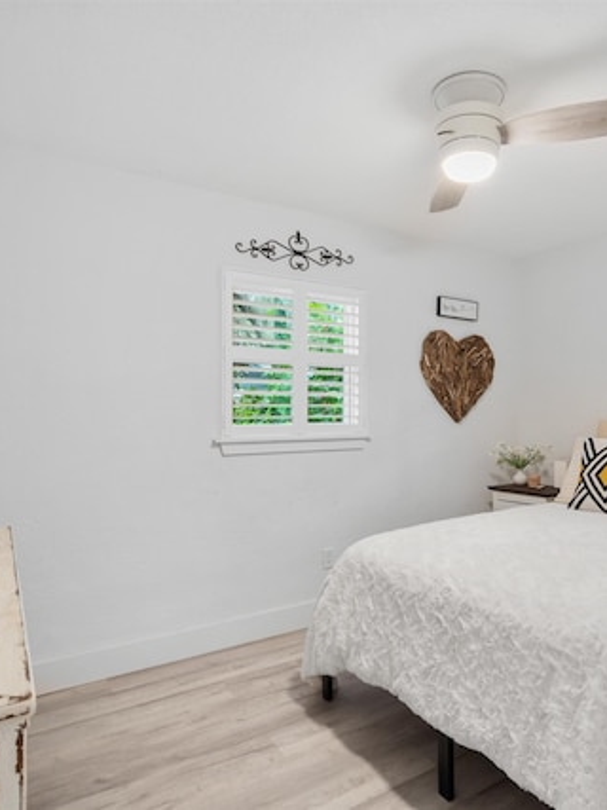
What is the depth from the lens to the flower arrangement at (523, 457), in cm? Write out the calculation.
Edge pixels: (495, 456), (546, 458)
Real size parallel to the image plane ≈ 36.2 cm
Size in the image = sqrt((546 - 495)^2 + (458 - 456)^2) = 51 px
Focal length ≈ 580 px
Depth = focal length * real size / size in the image = 580 * 36.2 / 51 = 411.7 cm
